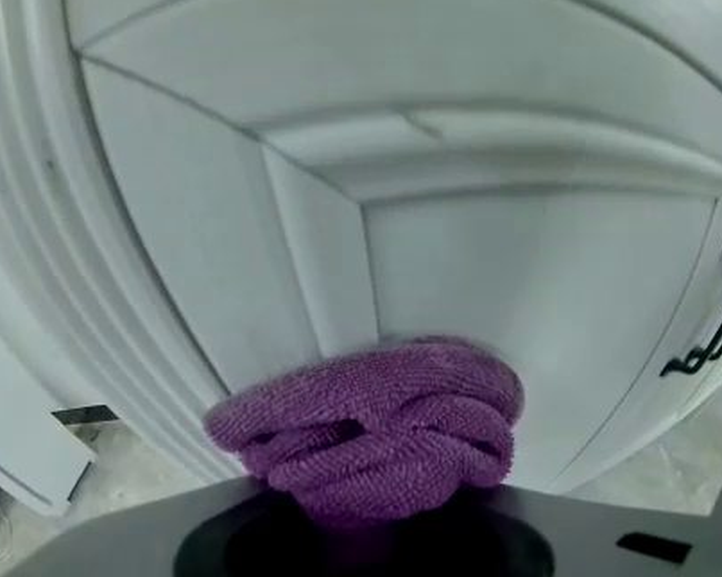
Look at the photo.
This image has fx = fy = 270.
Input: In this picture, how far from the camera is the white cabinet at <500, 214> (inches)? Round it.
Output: approximately 3 in
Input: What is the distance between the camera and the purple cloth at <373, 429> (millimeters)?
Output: approximately 72 mm
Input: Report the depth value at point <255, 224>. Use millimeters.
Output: approximately 65 mm
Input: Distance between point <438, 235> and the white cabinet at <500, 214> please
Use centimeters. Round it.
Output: approximately 2 cm
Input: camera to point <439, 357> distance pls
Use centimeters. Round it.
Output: approximately 8 cm
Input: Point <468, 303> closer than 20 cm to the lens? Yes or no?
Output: yes
